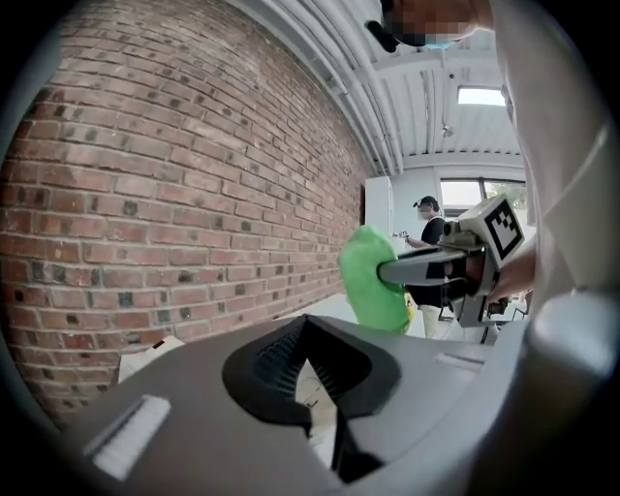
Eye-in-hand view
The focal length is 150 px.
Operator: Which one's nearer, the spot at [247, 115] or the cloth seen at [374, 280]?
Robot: the cloth seen at [374, 280]
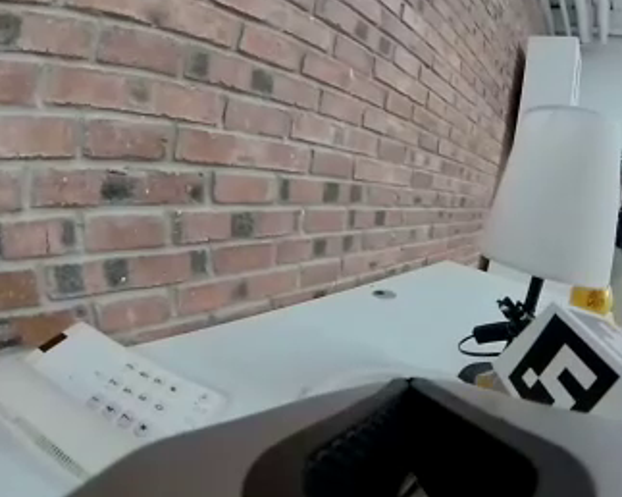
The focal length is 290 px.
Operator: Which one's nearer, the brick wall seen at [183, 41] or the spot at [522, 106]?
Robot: the brick wall seen at [183, 41]
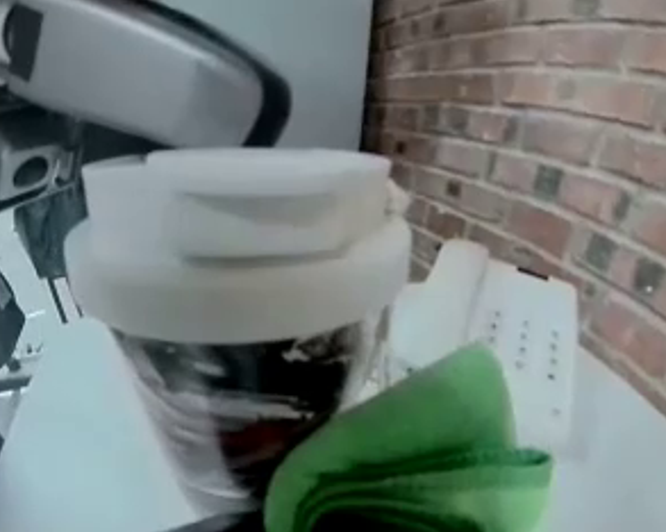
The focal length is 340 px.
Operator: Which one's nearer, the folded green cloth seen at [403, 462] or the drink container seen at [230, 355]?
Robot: the drink container
